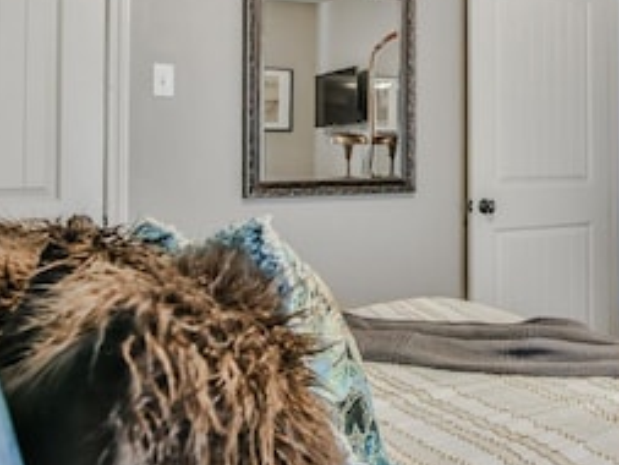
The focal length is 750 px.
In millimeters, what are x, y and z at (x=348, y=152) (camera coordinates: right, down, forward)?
(179, -349, 3293)

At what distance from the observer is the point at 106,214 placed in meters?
2.88

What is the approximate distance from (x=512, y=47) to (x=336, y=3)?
0.86 metres

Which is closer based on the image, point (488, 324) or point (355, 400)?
point (355, 400)

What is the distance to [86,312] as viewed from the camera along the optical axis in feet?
1.84

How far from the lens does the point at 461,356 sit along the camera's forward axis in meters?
1.71

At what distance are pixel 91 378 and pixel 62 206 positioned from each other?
249 centimetres

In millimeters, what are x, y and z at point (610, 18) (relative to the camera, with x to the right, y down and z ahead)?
(1564, -1117, 3613)

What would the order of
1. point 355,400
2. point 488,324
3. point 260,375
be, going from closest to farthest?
point 260,375 < point 355,400 < point 488,324

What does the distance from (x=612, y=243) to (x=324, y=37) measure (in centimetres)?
183

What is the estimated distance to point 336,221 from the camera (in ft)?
10.8

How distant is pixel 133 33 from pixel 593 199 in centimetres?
226

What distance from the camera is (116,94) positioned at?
9.50 ft

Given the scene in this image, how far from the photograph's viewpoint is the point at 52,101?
285cm

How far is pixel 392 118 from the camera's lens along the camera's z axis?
3.35 meters

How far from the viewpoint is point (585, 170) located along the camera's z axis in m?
3.61

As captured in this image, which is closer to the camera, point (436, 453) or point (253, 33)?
point (436, 453)

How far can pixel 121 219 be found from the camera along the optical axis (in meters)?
2.93

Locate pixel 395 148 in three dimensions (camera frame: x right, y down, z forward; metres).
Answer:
(0.39, -0.38, 3.36)

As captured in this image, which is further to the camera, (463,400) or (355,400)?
(463,400)

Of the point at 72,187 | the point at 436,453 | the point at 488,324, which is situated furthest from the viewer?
the point at 72,187

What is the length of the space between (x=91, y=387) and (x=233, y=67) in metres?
2.68

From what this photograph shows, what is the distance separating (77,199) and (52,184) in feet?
0.30
